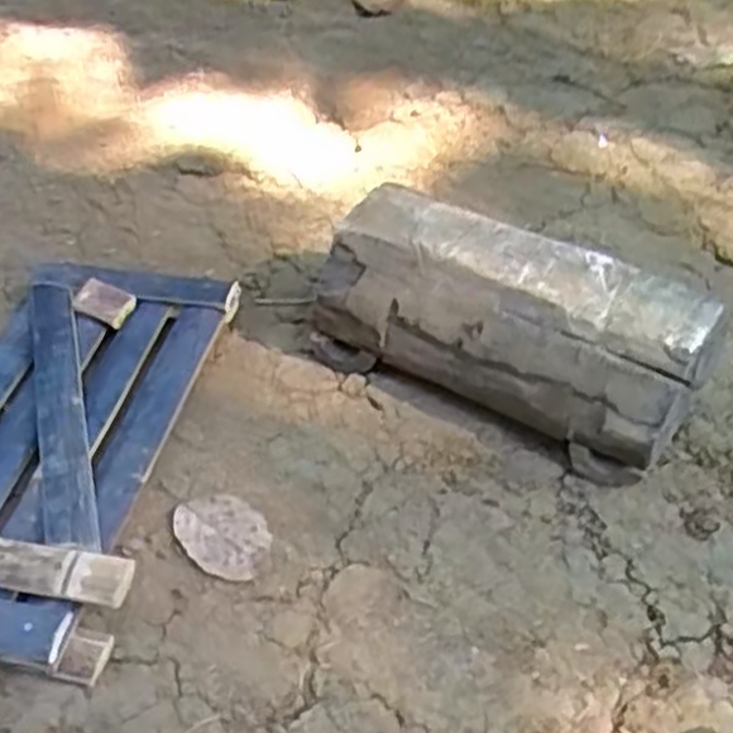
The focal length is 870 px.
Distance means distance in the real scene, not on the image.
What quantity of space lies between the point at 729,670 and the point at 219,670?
320 millimetres

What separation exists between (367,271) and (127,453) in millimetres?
225

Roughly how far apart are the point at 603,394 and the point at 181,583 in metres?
0.319

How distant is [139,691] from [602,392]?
36.2 cm

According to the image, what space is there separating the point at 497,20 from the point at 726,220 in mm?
450

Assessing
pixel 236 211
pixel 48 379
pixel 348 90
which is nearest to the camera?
pixel 48 379

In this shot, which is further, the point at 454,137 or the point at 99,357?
the point at 454,137

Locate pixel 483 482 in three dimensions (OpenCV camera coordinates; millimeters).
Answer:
(87, 86, 651)

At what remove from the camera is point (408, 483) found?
25.66 inches

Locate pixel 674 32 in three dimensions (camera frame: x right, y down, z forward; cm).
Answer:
(40.6, -44.1, 116.1)

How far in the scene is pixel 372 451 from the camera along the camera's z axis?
0.669 m

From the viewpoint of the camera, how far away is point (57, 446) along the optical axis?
637 mm

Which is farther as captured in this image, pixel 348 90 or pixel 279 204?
pixel 348 90

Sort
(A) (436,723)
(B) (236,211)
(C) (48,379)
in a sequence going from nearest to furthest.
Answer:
(A) (436,723) < (C) (48,379) < (B) (236,211)

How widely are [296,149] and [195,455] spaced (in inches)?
16.44

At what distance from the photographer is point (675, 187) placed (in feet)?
3.017

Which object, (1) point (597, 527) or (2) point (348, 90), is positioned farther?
(2) point (348, 90)

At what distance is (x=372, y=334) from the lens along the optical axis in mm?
687

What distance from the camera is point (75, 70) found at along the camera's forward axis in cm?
110.6

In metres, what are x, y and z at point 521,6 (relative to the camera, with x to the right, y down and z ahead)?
(0.210, -0.488, 1.192)

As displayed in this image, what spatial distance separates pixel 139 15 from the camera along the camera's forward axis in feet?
4.076

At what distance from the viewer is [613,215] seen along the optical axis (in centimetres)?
88.7

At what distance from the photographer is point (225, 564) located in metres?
0.601
